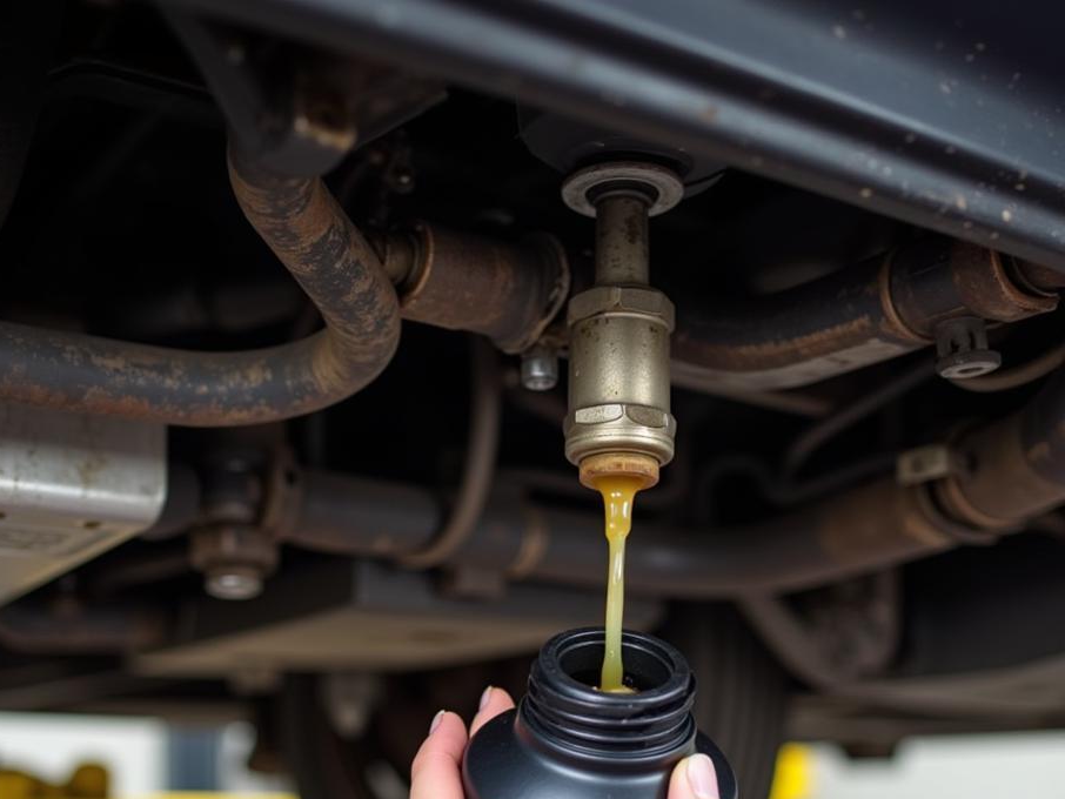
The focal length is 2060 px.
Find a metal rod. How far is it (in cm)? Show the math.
Pixel: (622, 240)
Endpoints: (621, 193), (623, 283)
Span in the image = sqrt((623 - 621)^2 + (283 - 193)^2) = 90 px
Real span ≈ 4.0 cm
Distance from the camera = focal length * real span / span in the image = 2060 * 4.0 / 90 = 91.6 cm
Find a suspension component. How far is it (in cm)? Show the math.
Pixel: (621, 328)
Endpoints: (618, 469), (623, 163)
Span in the image = sqrt((623 - 618)^2 + (469 - 163)^2) = 306 px
Real span ≈ 13.6 cm
Distance from the camera = focal length * real span / span in the image = 2060 * 13.6 / 306 = 91.6 cm
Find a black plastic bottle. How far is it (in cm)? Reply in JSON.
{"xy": [591, 781], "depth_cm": 92.1}
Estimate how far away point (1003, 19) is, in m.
0.87
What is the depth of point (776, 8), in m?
0.81
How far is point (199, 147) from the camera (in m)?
1.21
